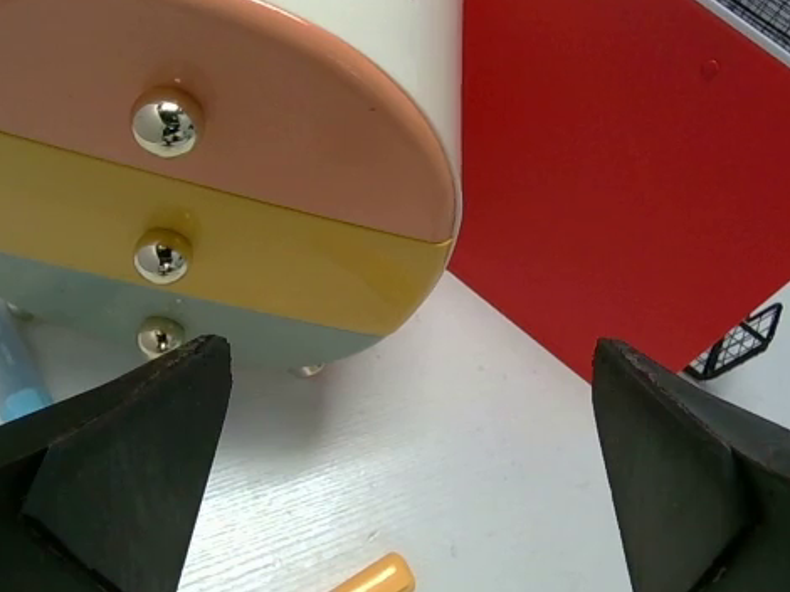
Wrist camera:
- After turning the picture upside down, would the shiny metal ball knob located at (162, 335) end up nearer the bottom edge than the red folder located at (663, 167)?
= no
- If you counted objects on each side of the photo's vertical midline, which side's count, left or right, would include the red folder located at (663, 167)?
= right
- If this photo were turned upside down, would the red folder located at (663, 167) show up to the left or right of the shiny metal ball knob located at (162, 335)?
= left
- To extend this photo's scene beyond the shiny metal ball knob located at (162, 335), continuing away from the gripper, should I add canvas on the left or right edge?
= left
